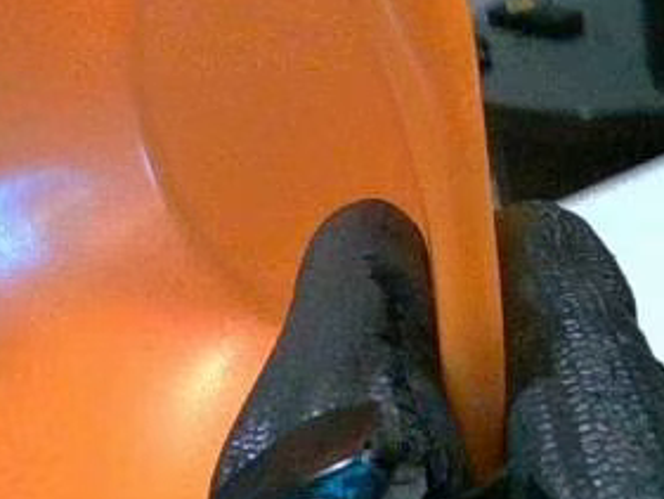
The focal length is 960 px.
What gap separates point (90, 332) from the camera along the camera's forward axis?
0.640ft

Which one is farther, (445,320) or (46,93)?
(46,93)

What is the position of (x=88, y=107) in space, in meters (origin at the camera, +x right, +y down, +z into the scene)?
(-0.048, -0.028, 0.190)

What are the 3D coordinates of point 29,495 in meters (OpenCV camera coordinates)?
(-0.057, 0.046, 0.187)

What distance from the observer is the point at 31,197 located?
0.198m

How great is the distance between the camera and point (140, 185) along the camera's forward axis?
0.192 m

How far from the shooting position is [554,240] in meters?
0.078

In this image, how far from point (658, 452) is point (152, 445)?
13.5 centimetres

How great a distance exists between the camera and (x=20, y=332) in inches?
7.88

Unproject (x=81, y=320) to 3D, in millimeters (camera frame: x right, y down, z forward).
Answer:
(-50, 14, 196)

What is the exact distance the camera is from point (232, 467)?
0.209 ft

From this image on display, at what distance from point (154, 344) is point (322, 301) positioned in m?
0.121

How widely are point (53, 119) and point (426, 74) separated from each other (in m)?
0.145

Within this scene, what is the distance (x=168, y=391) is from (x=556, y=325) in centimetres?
12.6

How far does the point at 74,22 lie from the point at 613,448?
0.150 meters

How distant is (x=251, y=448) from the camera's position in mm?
64

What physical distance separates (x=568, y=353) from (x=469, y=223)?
0.038 feet

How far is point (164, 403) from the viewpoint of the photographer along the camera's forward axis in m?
0.184

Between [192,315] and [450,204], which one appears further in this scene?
[192,315]

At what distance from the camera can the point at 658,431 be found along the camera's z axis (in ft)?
0.204
